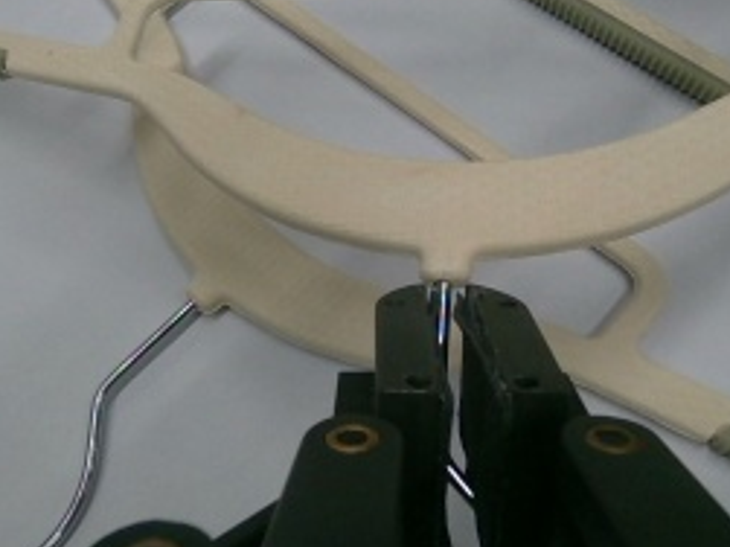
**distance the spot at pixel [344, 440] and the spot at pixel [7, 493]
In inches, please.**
Straight line: 3.7 inches.

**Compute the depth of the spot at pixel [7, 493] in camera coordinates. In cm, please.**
Roughly 12.7 centimetres from the viewpoint.

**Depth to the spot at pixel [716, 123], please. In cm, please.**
Close to 8.9 centimetres.

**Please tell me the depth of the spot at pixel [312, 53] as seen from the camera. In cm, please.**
It's about 17.0 centimetres away.

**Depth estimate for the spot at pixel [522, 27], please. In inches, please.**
Close to 6.8 inches.

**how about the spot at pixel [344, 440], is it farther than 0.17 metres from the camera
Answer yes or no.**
No

